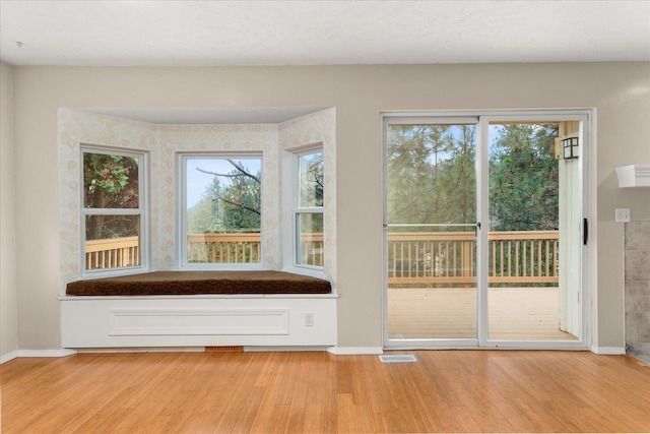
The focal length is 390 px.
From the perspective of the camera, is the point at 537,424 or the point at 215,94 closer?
the point at 537,424

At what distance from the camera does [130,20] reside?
2584 mm

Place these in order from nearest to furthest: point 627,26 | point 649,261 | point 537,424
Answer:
point 537,424
point 627,26
point 649,261

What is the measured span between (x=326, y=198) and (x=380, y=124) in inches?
31.0

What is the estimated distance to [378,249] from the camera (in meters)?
3.38

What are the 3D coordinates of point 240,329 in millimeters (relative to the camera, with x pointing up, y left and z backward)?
(-968, 728, -3389)

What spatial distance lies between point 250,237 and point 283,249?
401mm

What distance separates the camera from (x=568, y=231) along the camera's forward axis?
11.3 feet

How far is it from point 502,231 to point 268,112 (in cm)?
232

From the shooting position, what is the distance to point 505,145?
343 centimetres

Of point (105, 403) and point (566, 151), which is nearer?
point (105, 403)

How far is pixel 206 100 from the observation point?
3.39 m

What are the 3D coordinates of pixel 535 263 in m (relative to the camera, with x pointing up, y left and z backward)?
(-0.41, -1.84, -3.46)

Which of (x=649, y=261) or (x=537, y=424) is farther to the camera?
(x=649, y=261)

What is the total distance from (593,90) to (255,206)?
3227 millimetres

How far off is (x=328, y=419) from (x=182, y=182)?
2821mm

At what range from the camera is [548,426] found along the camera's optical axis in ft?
7.18

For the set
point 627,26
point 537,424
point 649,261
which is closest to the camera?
point 537,424

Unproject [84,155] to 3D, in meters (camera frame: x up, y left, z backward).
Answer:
(0.57, 2.22, -3.65)

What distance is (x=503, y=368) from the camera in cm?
302

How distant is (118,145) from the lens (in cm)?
373

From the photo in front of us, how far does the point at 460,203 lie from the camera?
3.46 m

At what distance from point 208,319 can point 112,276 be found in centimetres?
109
